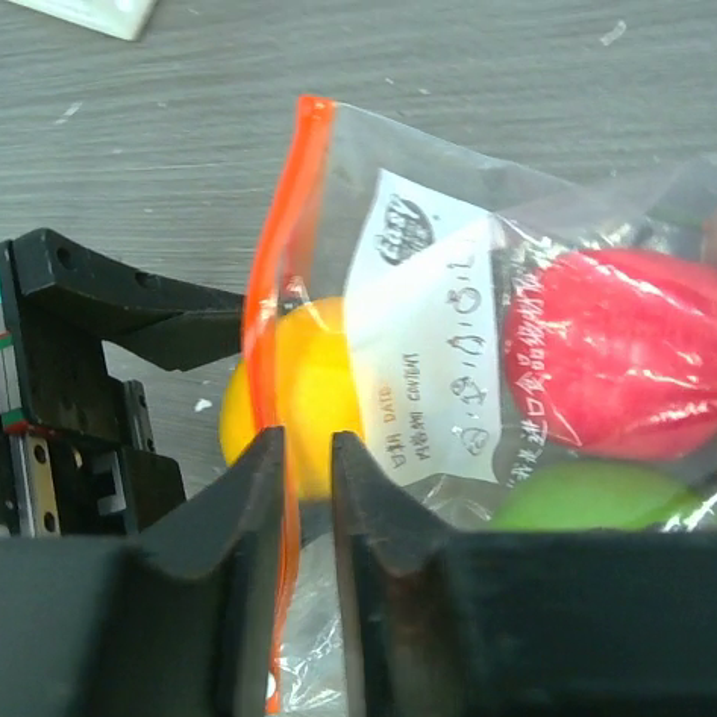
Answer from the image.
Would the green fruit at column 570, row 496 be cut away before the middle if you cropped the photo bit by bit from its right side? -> Yes.
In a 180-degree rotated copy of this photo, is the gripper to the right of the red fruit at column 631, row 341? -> Yes.
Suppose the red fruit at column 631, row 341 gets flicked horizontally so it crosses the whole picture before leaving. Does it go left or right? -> Left.
